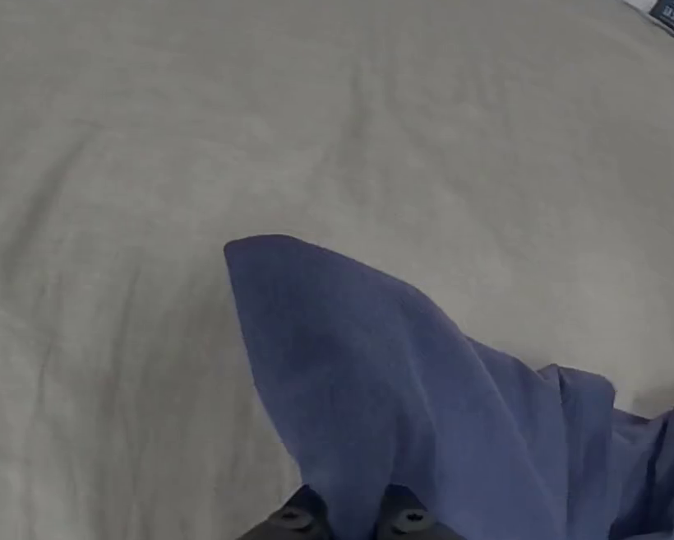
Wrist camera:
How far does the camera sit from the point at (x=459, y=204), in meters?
around 0.307 m
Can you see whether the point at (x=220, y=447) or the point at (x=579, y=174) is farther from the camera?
the point at (x=579, y=174)
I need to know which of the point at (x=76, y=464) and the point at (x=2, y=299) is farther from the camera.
the point at (x=2, y=299)
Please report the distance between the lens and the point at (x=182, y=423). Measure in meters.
around 0.192 m
